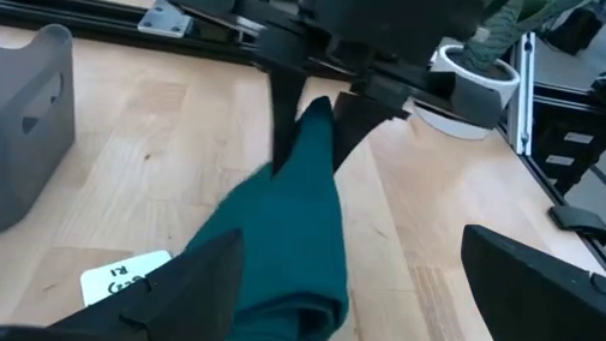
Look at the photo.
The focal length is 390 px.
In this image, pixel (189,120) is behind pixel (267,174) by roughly 0.16 m.
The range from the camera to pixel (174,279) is 0.07 m.
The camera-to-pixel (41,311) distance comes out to 0.21 m.
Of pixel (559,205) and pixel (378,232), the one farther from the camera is pixel (559,205).
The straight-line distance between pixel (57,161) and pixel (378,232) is 0.24 m.
